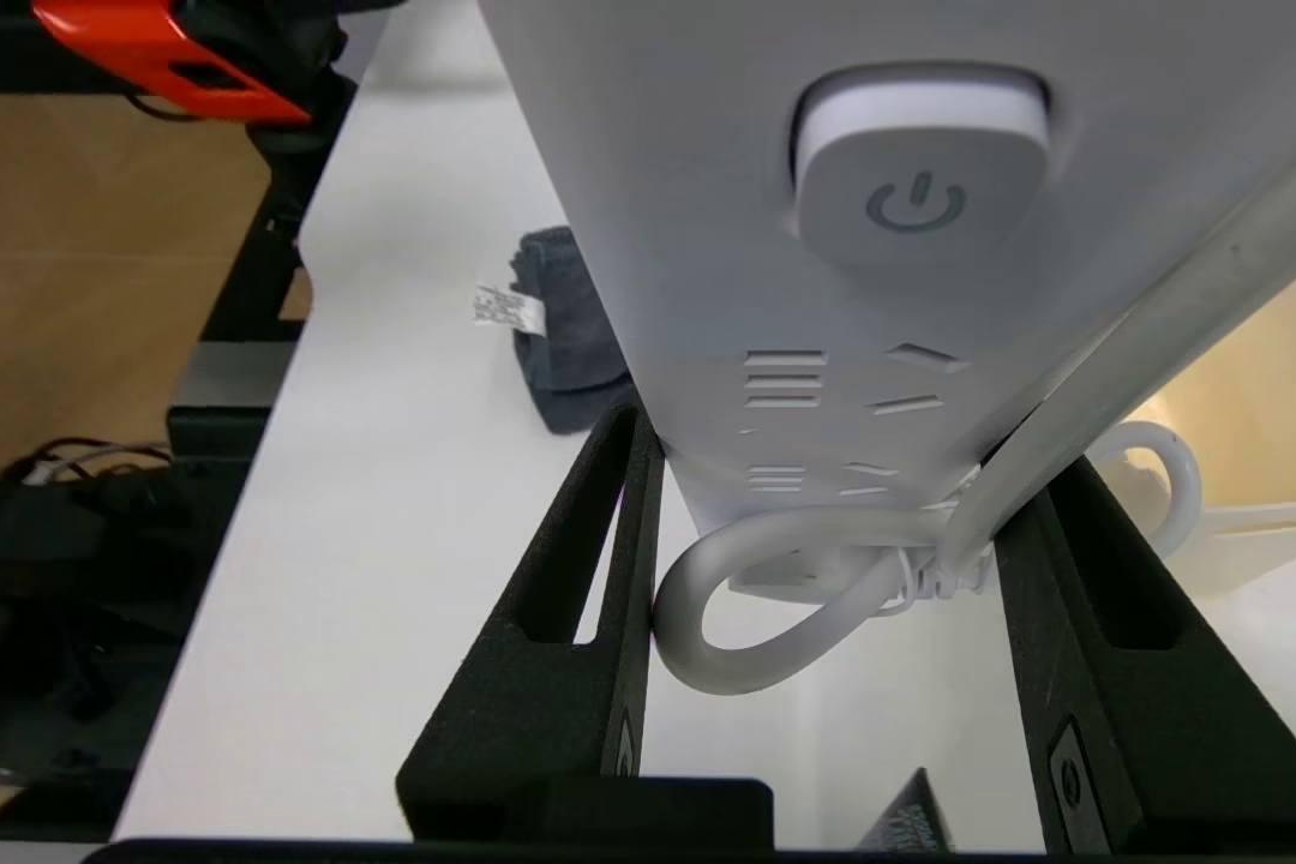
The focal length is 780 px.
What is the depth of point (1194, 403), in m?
0.376
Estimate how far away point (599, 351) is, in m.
0.363
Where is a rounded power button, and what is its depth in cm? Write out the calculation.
Position in the image: (922, 139)
Opposite edges: (796, 169), (1045, 158)
Apparent size = sqrt((1045 - 796)^2 + (169 - 158)^2) = 249 px
Real size ≈ 1.8 cm
Depth = focal length * real size / apparent size = 780 * 1.8 / 249 = 5.6 cm
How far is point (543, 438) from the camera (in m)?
0.392
